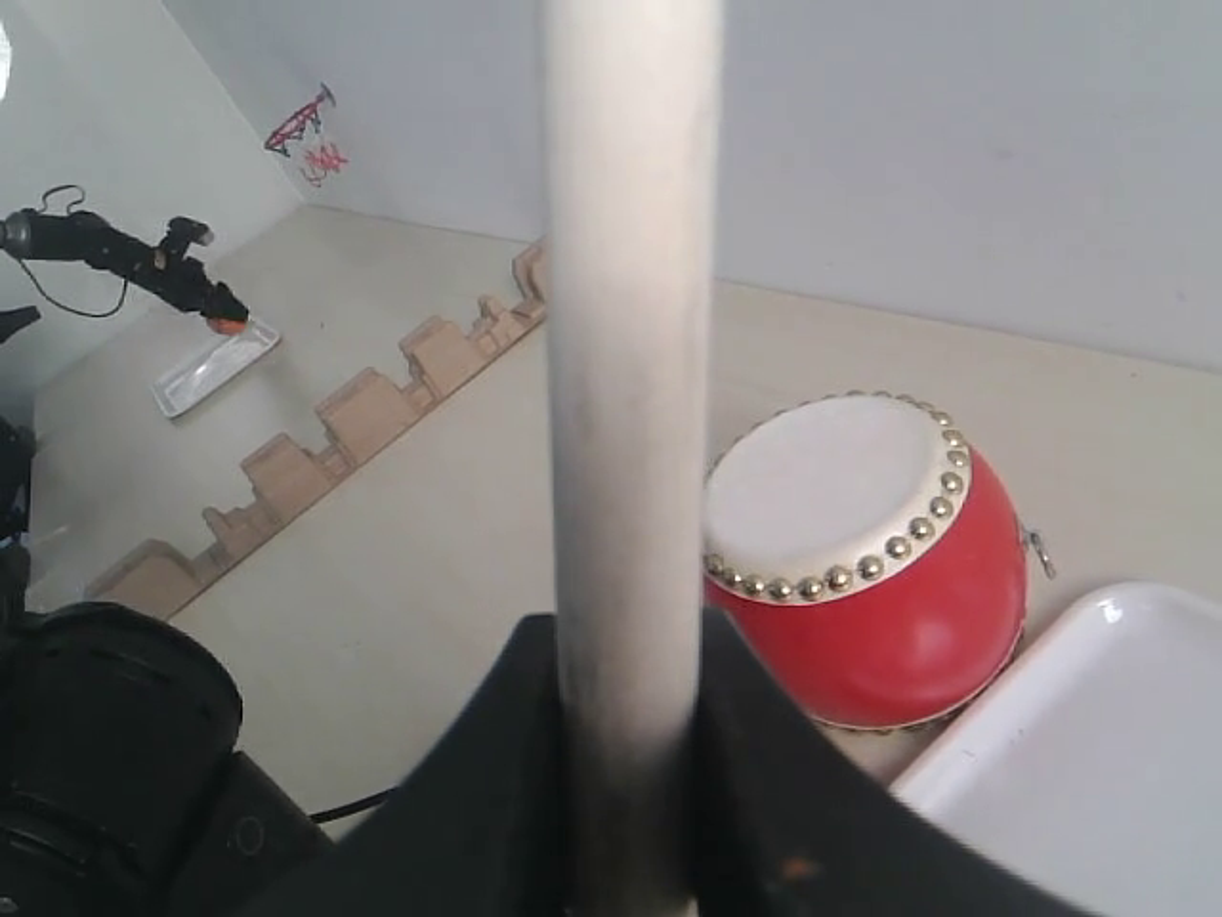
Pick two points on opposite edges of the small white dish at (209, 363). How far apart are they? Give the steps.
True size ≈ 17.6 cm
Edge pixels: (159, 405), (265, 327)
Apparent size = √((265 − 159)² + (405 − 327)²) = 132 px
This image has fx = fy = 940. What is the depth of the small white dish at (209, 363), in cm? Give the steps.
Distance from the camera = focal length × true size ÷ apparent size = 940 × 17.6 ÷ 132 = 125.3 cm
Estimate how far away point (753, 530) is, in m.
0.388
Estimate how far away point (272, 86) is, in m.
1.487
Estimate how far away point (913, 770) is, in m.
0.381
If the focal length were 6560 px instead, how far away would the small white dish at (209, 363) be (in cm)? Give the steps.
Distance from the camera = focal length × true size ÷ apparent size = 6560 × 17.6 ÷ 132 = 874.7 cm
